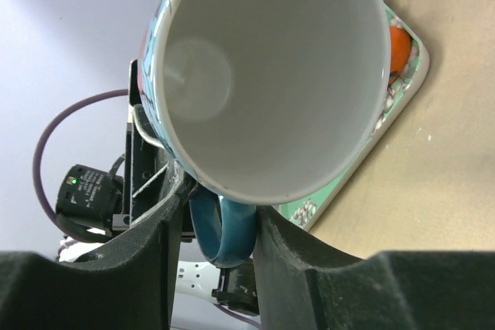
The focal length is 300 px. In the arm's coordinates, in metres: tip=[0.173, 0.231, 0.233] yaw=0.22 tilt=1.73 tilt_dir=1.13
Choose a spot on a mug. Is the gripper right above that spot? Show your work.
Mug: pixel (265, 71)
Going straight down, the gripper lands at: (215, 200)
Gap right in the image ≈ 0.064 m
Gap up in the image ≈ -0.009 m, after correcting for the viewing angle (in raw pixels, the point is above the landing spot)
Image right, in the arm's axes = (cos(yaw), sin(yaw)) = (cos(0.22), sin(0.22)) = (0.976, 0.218)
Image up, in the arm's axes = (-sin(yaw), cos(yaw)) = (-0.218, 0.976)
Move = gap right × image right + gap up × image up = 0.064 × (0.976, 0.218) + (-0.009) × (-0.218, 0.976) = (0.064, 0.005) m
New position = tip + move = (0.173, 0.231) + (0.064, 0.005) = (0.237, 0.236) m
Length of the move = √(0.064² + 0.005²) = 0.064 m
Lined up (within 0.02 m)? 0.064 ≥ 0.02, so no
